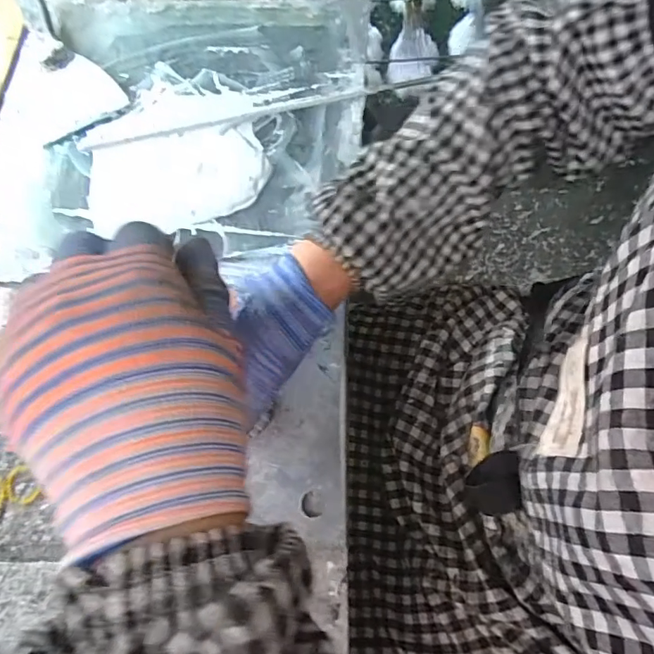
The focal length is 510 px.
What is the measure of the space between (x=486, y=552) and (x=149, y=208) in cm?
41.4

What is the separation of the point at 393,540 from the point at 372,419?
12.0cm

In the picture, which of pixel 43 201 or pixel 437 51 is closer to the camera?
pixel 43 201

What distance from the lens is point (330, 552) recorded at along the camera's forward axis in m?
0.364

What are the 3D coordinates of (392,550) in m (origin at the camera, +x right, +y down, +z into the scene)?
(0.065, 0.220, 0.494)

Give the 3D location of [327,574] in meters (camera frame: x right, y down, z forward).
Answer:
(0.001, 0.177, 0.359)

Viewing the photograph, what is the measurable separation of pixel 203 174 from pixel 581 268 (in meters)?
0.965

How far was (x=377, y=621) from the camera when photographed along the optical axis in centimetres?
46.4

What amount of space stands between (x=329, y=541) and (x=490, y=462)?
134 millimetres

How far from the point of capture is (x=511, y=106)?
315 mm

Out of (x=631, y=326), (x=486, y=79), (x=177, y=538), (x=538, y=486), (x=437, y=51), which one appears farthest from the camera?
(x=437, y=51)

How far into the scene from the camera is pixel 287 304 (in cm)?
32.0

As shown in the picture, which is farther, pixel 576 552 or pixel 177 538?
pixel 576 552

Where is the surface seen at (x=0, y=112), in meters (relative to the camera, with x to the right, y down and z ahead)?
(-0.333, -0.219, 0.522)

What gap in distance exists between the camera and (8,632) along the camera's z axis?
346 mm

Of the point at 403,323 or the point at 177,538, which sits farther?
the point at 403,323

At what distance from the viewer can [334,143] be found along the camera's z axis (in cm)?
48.0

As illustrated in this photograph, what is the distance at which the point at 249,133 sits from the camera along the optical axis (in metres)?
0.489

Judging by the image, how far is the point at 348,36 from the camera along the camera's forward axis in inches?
20.66

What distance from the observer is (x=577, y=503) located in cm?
22.1

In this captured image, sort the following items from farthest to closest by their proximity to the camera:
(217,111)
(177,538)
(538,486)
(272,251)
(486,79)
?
(217,111) > (272,251) > (486,79) > (538,486) > (177,538)

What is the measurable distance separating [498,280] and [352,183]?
91.3 cm

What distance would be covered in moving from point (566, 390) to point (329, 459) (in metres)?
0.182
